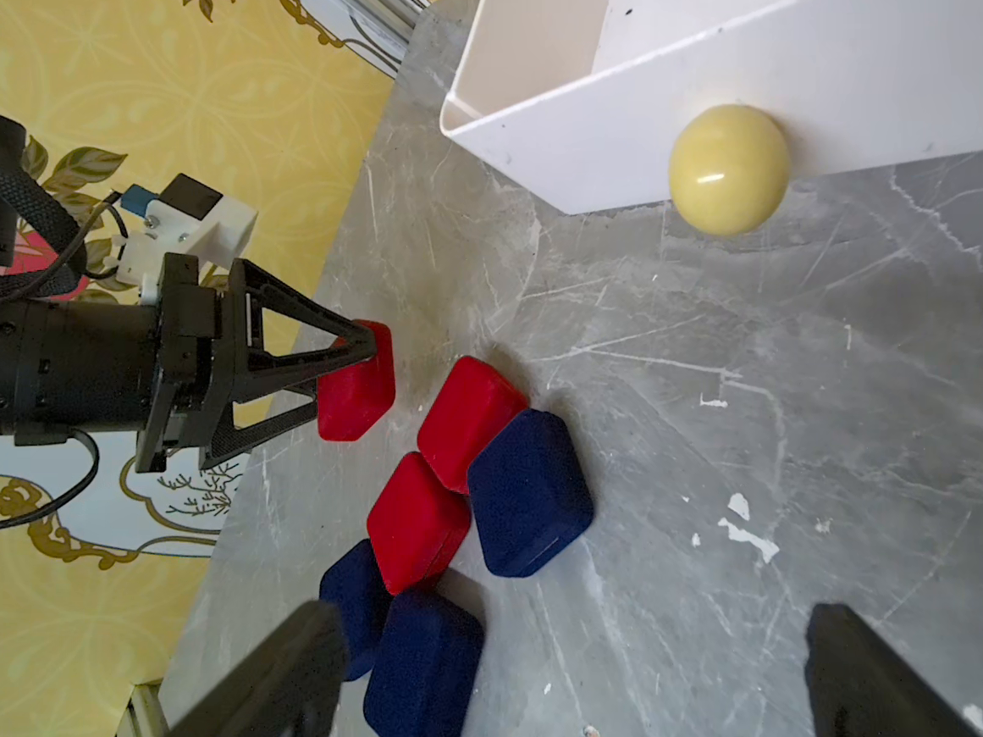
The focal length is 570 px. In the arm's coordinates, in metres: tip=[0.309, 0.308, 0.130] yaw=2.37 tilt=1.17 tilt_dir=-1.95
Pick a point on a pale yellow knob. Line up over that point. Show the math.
Pale yellow knob: at (728, 169)
Spot straight below the gripper: (844, 661)
Offset right in the image ≈ 0.035 m, ignoring height (the point only appears left of the landing spot because of the viewpoint)
Offset up in the image ≈ 0.086 m
Image right, in the arm's axes = (cos(yaw), sin(yaw)) = (cos(2.37), sin(2.37)) = (-0.717, 0.697)
Image up, in the arm's axes = (-sin(yaw), cos(yaw)) = (-0.697, -0.717)
Move = offset right × image right + offset up × image up = 0.035 × (-0.717, 0.697) + 0.086 × (-0.697, -0.717) = (-0.085, -0.037) m
Target = tip + move = (0.309, 0.308) + (-0.085, -0.037) = (0.224, 0.271) m
Length of the move = √((-0.085)² + (-0.037)²) = 0.093 m
Lined up already (within 0.02 m)? 0.093 ≥ 0.02, so no
